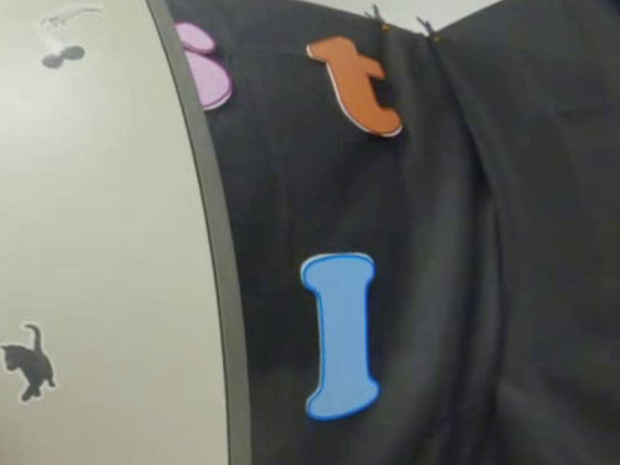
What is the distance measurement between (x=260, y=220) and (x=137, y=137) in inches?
17.56

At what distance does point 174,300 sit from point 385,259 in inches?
24.48

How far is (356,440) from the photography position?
2.617ft

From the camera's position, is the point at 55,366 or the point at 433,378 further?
the point at 433,378

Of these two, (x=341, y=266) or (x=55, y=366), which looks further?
(x=341, y=266)

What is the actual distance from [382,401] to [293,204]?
1.367 feet

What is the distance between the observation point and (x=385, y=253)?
2.920ft

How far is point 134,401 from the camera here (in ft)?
0.923

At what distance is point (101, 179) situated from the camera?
313 mm

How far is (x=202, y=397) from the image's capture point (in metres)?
0.304

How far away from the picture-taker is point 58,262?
0.929ft

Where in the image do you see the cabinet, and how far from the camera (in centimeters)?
(55,262), 28.2 centimeters

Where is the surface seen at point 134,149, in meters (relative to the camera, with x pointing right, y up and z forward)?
(-0.120, 0.071, 0.330)

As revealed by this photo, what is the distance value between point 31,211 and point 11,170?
0.132ft

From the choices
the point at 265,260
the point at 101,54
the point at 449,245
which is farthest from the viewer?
the point at 449,245

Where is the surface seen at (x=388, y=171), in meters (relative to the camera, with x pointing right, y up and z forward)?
(0.167, 0.139, 0.941)

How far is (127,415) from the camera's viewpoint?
0.277 metres

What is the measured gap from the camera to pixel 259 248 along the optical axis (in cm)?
76.2
